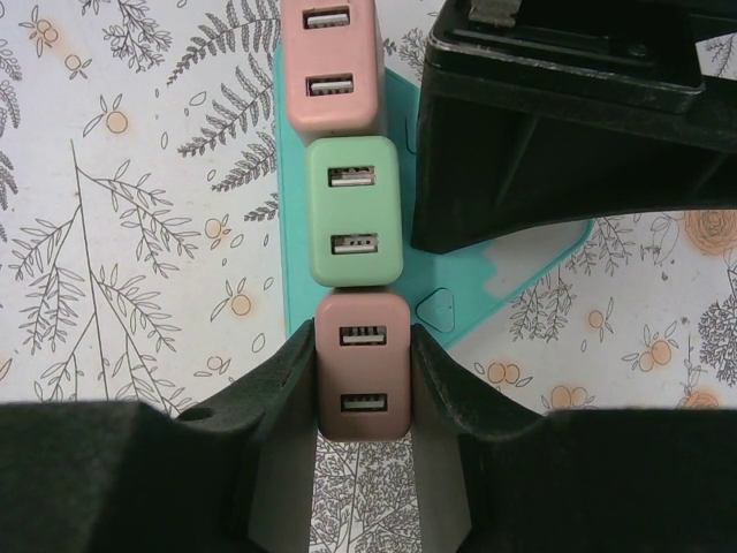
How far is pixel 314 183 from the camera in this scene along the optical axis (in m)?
0.120

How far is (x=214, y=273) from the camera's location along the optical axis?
189 mm

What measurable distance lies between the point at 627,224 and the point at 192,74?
216 mm

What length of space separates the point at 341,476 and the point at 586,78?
0.179 meters

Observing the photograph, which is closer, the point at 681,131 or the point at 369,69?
the point at 681,131

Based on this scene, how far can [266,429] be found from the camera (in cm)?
6.3

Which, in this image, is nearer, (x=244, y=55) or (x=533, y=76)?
(x=533, y=76)

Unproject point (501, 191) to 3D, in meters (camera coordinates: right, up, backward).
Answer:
(0.036, 0.023, -0.125)

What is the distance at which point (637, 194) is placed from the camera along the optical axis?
0.109m

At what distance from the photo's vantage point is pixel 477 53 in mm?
85

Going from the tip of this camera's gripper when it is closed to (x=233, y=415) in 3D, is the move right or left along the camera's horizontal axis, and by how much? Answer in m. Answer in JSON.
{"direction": "left", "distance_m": 0.021}

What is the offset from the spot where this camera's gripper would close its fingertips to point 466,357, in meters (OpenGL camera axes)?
(0.046, -0.019, -0.061)

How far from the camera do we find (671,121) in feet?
0.275

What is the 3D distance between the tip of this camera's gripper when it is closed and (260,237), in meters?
0.072

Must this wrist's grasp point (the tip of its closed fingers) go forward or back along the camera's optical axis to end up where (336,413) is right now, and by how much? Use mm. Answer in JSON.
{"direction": "back", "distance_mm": 30}

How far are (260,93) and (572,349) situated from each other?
18.8cm

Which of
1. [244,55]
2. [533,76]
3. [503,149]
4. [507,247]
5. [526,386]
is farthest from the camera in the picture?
[526,386]

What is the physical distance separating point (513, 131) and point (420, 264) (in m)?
0.069

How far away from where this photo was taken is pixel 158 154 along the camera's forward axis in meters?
0.185

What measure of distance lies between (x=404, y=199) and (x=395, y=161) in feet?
0.147

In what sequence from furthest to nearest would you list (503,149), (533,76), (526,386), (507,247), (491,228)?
(526,386), (507,247), (491,228), (503,149), (533,76)

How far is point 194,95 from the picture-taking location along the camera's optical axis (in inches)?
7.39

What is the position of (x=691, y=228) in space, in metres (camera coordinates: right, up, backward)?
(0.168, 0.024, -0.235)

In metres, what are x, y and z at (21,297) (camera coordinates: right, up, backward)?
(-0.137, -0.009, -0.175)

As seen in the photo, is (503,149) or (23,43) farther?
(23,43)

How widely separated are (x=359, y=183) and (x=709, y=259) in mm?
217

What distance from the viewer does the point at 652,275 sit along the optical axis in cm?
23.0
